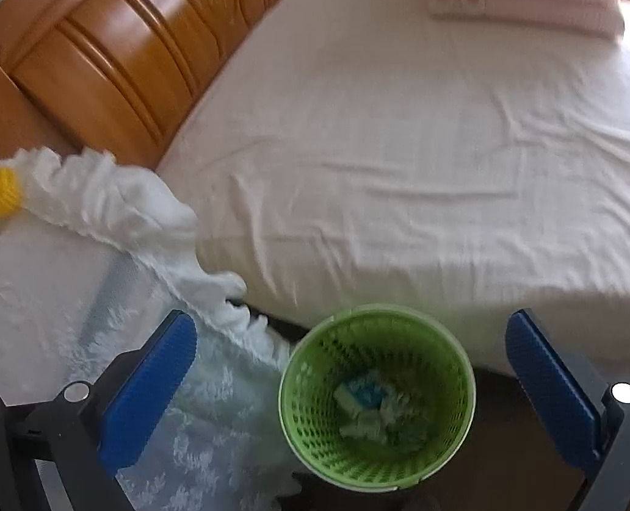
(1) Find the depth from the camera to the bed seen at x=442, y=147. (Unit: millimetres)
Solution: 674
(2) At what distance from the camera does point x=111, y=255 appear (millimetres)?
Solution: 328
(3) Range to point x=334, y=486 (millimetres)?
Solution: 872
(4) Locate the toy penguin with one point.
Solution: Not in this picture
